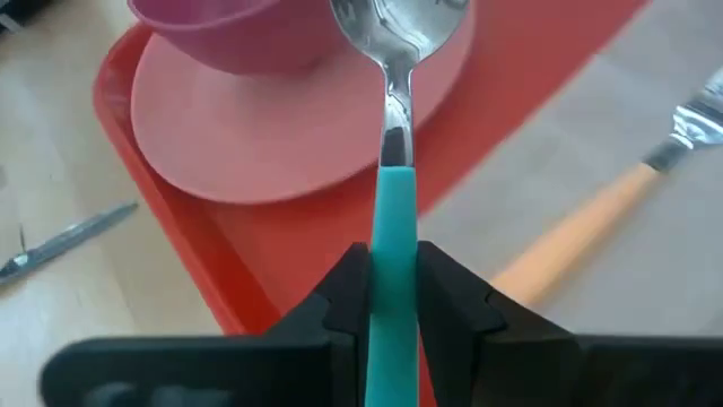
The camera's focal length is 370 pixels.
- the teal-handled spoon at (393, 135) depth: 10.3 cm
- closer to camera (the spot at (406, 317) vs the spot at (445, 240)): The spot at (406, 317)
- distance camera to the spot at (511, 39): 23.1 cm
